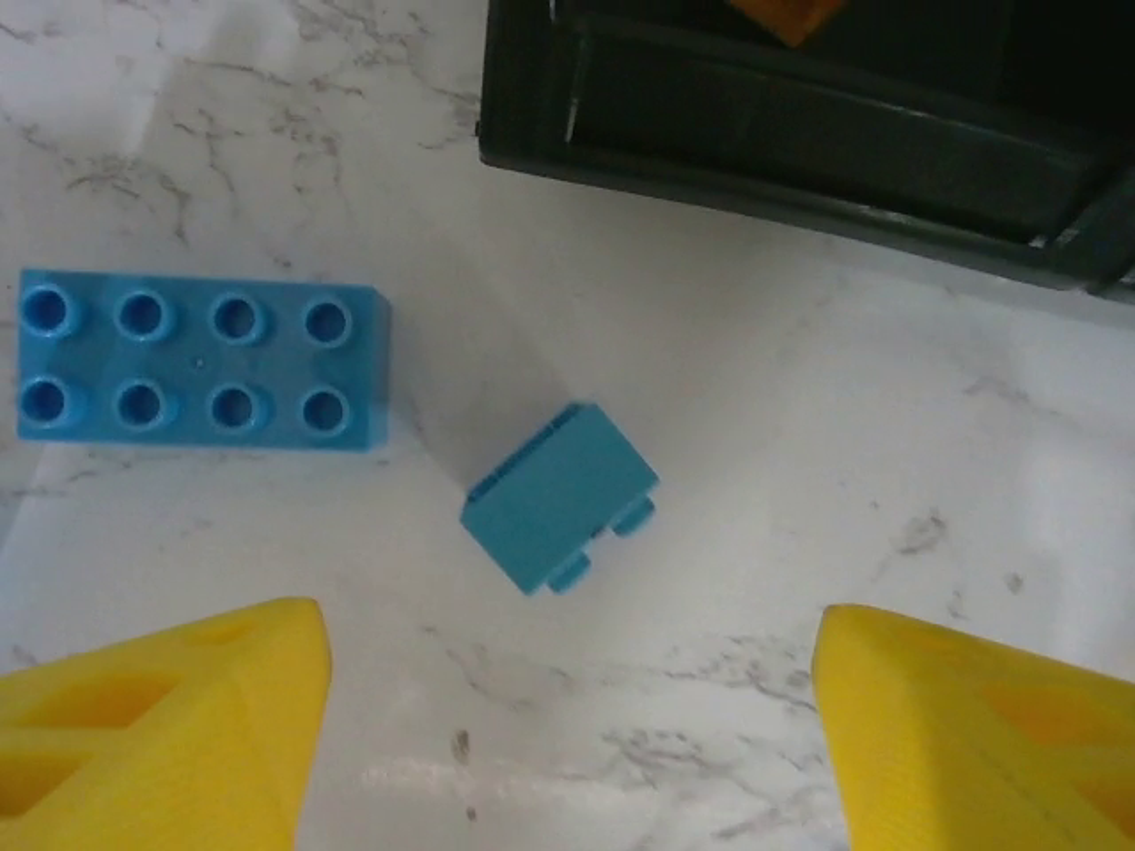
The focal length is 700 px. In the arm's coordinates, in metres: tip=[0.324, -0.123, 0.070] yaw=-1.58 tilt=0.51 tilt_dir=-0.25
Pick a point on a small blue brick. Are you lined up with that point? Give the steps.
Small blue brick: pixel (559, 499)
Going straight down, the gripper lands at: (552, 587)
Offset right in the image ≈ 0.001 m
Offset up in the image ≈ 0.016 m
Image right, in the arm's axes = (cos(yaw), sin(yaw)) = (cos(-1.58), sin(-1.58)) = (-0.009, -1.000)
Image up, in the arm's axes = (-sin(yaw), cos(yaw)) = (1.000, -0.009)
Move = offset right · image right + offset up · image up = 0.001 · (-0.009, -1.000) + 0.016 · (1.000, -0.009) = (0.016, -0.001) m
Goal = tip + move = (0.324, -0.123) + (0.016, -0.001) = (0.340, -0.124) m
Length of the move = √(0.016² + (-0.001)²) = 0.016 m
Lined up (within 0.02 m)? 0.016 < 0.02, so yes
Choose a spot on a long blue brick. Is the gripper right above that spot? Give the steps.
Long blue brick: pixel (204, 360)
Going straight down, the gripper lands at: (552, 587)
Offset right in the image ≈ -0.063 m
Offset up in the image ≈ 0.040 m
Image right, in the arm's axes = (cos(yaw), sin(yaw)) = (cos(-1.58), sin(-1.58)) = (-0.009, -1.000)
Image up, in the arm's axes = (-sin(yaw), cos(yaw)) = (1.000, -0.009)
Move = offset right · image right + offset up · image up = -0.063 · (-0.009, -1.000) + 0.040 · (1.000, -0.009) = (0.041, 0.063) m
Goal = tip + move = (0.324, -0.123) + (0.041, 0.063) = (0.365, -0.060) m
Length of the move = √(0.041² + 0.063²) = 0.075 m
Lined up (within 0.02 m)? 0.075 ≥ 0.02, so no
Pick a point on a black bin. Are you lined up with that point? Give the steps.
Black bin: pixel (798, 144)
Going straight down, the gripper lands at: (552, 587)
Offset right in the image ≈ 0.040 m
Offset up in the image ≈ 0.077 m
Image right, in the arm's axes = (cos(yaw), sin(yaw)) = (cos(-1.58), sin(-1.58)) = (-0.009, -1.000)
Image up, in the arm's axes = (-sin(yaw), cos(yaw)) = (1.000, -0.009)
Move = offset right · image right + offset up · image up = 0.040 · (-0.009, -1.000) + 0.077 · (1.000, -0.009) = (0.077, -0.041) m
Goal = tip + move = (0.324, -0.123) + (0.077, -0.041) = (0.401, -0.164) m
Length of the move = √(0.077² + (-0.041)²) = 0.087 m
Lined up (within 0.02 m)? 0.087 ≥ 0.02, so no
